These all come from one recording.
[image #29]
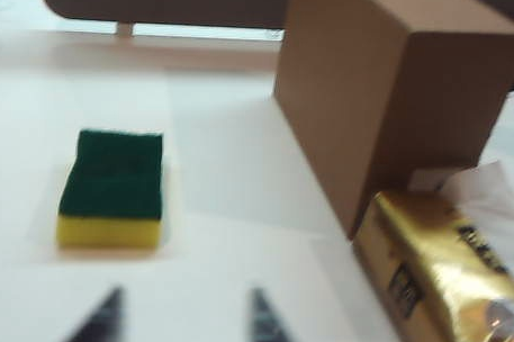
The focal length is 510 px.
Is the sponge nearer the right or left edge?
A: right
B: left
B
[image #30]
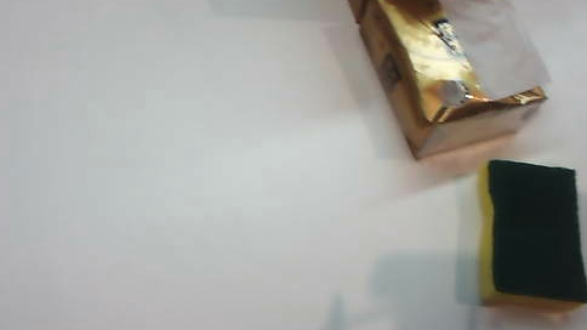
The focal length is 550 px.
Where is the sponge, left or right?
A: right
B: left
A
